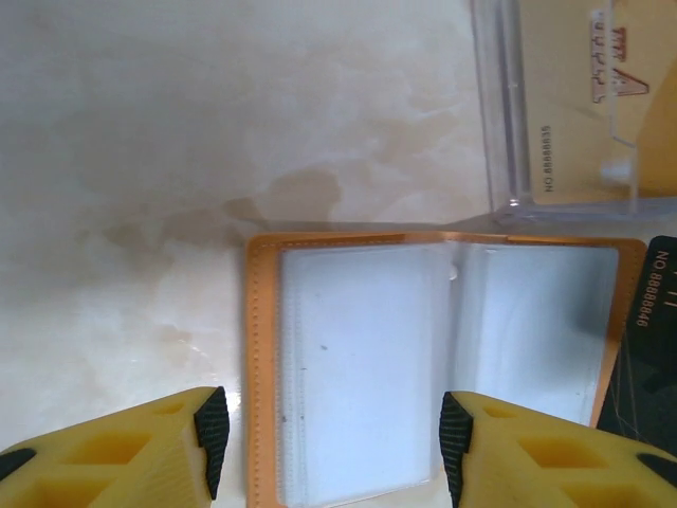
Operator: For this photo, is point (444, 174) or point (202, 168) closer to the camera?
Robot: point (202, 168)
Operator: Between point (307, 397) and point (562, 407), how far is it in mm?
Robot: 114 mm
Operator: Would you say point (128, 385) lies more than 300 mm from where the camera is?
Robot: no
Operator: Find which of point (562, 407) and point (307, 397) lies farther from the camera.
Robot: point (562, 407)
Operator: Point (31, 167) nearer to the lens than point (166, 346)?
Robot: yes
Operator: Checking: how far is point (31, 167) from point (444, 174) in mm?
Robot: 135 mm
